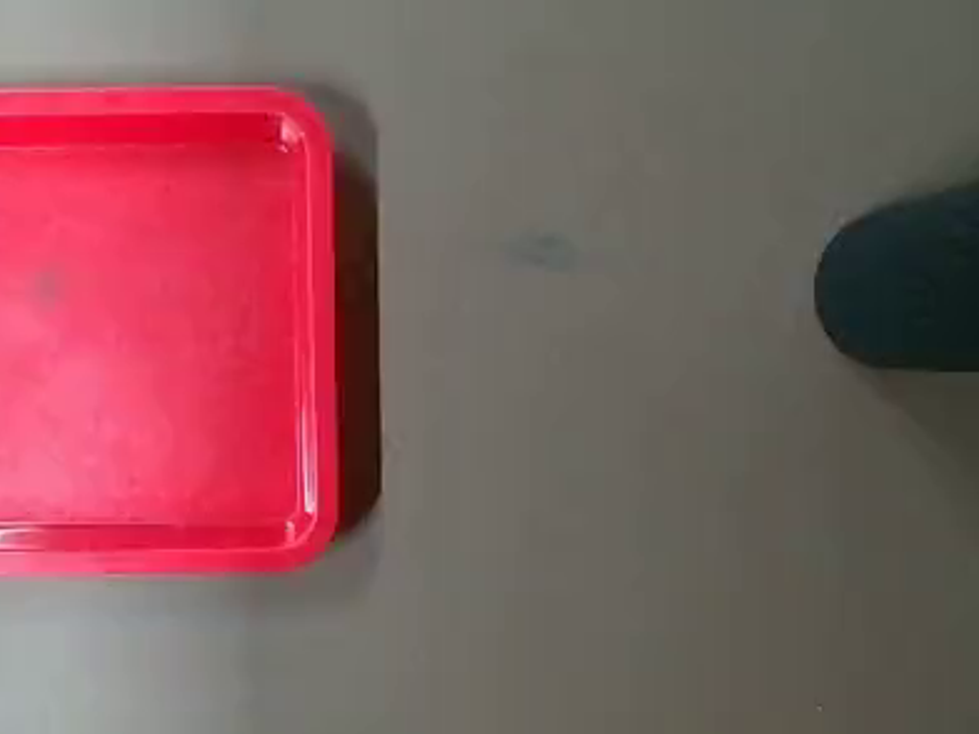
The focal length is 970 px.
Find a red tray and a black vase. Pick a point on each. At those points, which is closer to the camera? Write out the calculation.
Red tray: at (33, 318), depth ≈ 55.4 cm
Black vase: at (950, 280), depth ≈ 42.5 cm
Comparison: 42.5 < 55.4
Closer: black vase
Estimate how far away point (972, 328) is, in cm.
41.7
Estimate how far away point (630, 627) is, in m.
0.581
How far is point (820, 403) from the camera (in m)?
0.570
